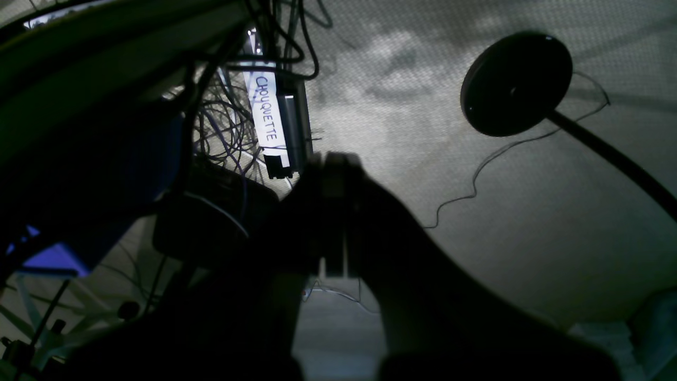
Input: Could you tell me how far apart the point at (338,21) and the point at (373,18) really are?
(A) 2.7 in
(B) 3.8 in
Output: A
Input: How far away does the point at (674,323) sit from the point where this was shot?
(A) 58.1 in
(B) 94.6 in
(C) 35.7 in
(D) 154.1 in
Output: C
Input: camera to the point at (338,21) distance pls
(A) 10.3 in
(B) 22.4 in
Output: B
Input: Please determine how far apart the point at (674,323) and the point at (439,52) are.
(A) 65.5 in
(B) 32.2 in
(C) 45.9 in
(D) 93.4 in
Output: C
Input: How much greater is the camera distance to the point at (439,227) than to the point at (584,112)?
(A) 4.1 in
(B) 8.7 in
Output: B
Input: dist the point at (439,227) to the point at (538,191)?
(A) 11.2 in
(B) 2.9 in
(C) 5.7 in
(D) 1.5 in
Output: A
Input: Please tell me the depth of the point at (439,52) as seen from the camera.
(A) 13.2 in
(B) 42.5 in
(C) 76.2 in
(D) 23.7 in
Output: D
